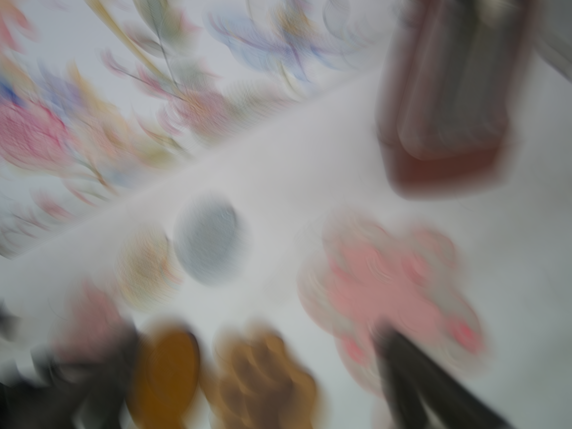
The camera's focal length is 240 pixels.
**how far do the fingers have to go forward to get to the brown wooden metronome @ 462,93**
about 13.1 centimetres

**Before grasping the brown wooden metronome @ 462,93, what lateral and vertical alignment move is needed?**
right: 15.5 centimetres / up: 7.6 centimetres

